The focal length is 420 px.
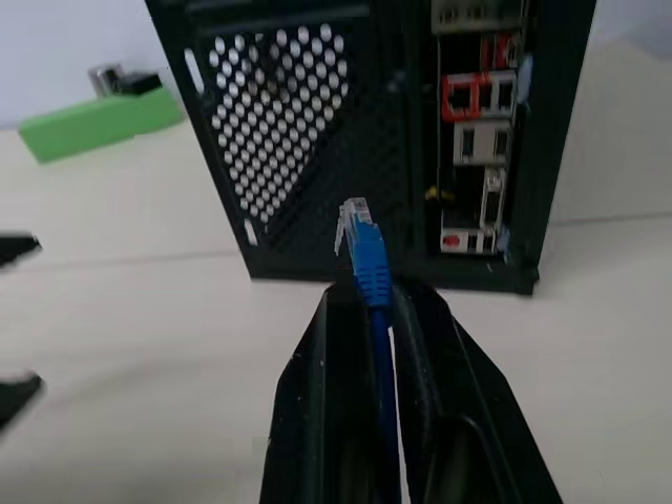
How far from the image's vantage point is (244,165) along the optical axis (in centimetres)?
23.6

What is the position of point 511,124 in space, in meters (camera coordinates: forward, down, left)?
(0.190, -0.059, -0.083)

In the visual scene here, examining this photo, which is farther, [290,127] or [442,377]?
[290,127]

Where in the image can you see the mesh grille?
[295,116]

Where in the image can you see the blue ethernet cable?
[370,269]

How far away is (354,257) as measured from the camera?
94 mm

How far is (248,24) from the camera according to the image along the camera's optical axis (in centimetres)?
18.6

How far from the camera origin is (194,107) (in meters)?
0.22

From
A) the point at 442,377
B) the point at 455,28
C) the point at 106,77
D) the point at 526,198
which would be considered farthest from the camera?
the point at 106,77

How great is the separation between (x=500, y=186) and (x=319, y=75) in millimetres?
106

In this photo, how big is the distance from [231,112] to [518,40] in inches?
5.47

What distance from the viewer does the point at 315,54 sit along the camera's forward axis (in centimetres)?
18.8

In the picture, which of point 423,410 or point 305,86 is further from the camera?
point 305,86

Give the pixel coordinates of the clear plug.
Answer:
(356, 224)

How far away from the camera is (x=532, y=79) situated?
0.575 feet

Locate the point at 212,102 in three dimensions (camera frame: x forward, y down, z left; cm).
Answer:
(21.6, -7.8, 6.2)

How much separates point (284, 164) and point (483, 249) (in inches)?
4.89

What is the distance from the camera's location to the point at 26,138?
1.770ft

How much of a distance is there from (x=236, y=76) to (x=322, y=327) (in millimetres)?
172

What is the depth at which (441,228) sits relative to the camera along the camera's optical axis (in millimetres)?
236

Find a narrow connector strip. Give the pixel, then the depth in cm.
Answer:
(477,159), 20.5 cm
